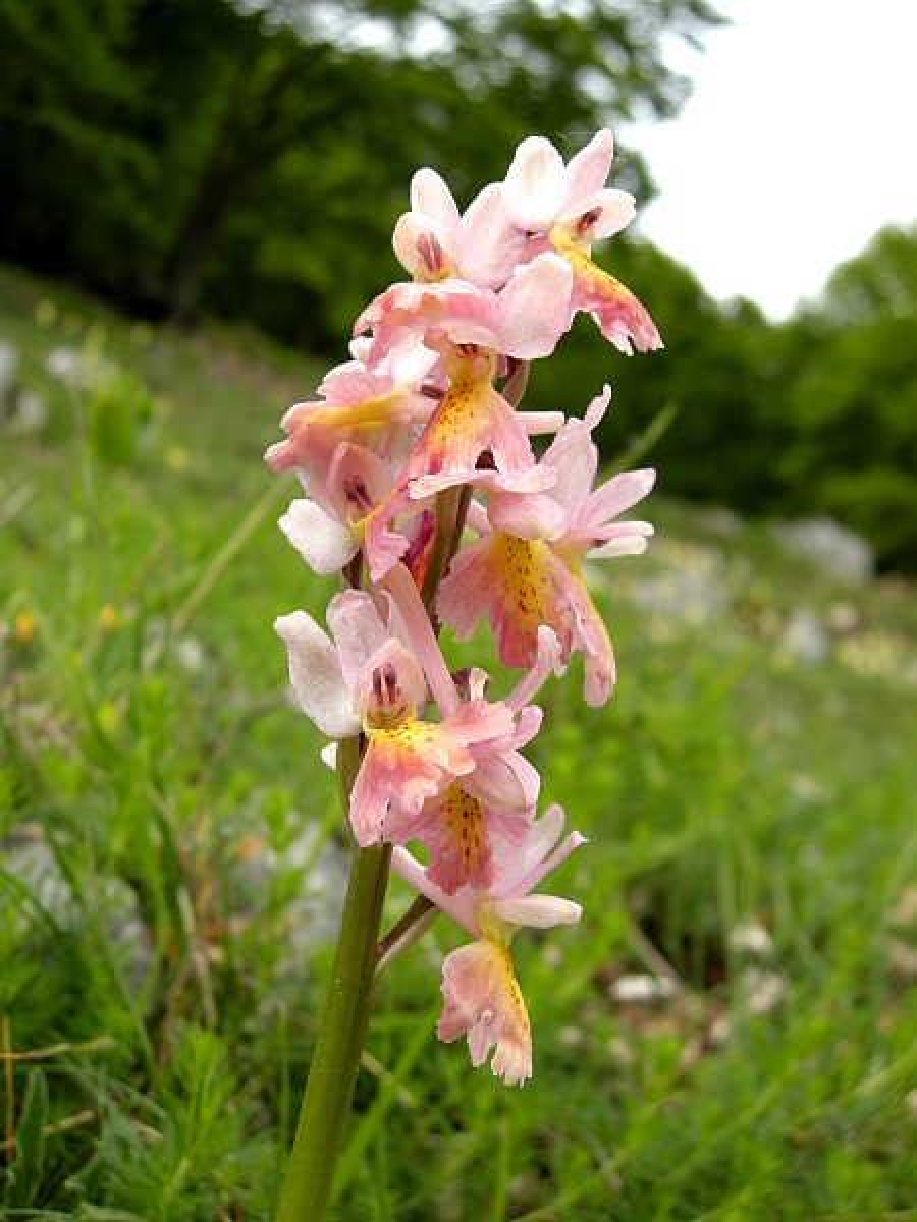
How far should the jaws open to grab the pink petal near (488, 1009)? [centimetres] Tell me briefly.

In reality, the pink petal near (488, 1009) is 0.9 centimetres wide.

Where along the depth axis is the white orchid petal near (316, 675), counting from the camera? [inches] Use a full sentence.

Measured from the camera, the white orchid petal near (316, 675) is 7.4 inches away.

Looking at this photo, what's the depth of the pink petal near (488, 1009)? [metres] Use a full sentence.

Relative to the camera, the pink petal near (488, 1009) sits at a depth of 0.188 metres.

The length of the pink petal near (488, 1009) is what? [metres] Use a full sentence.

Based on the photo, the length of the pink petal near (488, 1009) is estimated at 0.015 metres.

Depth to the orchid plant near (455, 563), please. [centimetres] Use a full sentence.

The distance from the camera to the orchid plant near (455, 563) is 19.0 centimetres.

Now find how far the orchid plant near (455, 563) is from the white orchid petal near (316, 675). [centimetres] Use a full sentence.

As the crow flies, the white orchid petal near (316, 675) to the orchid plant near (455, 563) is 1.9 centimetres.

